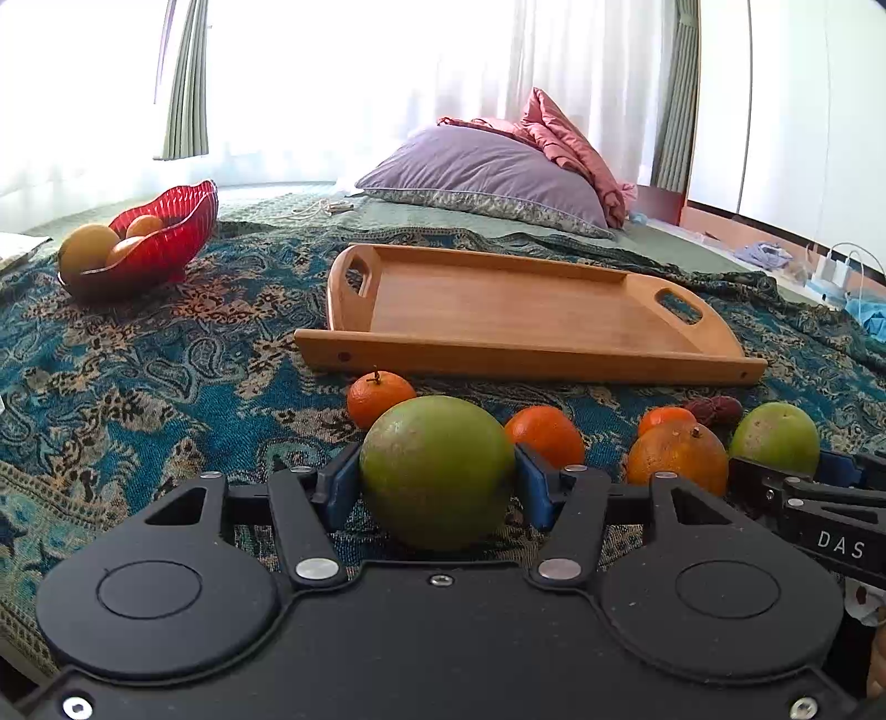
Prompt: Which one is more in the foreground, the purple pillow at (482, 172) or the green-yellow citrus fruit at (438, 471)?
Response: the green-yellow citrus fruit

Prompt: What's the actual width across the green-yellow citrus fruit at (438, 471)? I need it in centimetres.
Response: approximately 4.8 cm

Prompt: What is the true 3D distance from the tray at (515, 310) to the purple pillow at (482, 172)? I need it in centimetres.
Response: approximately 75.6 cm

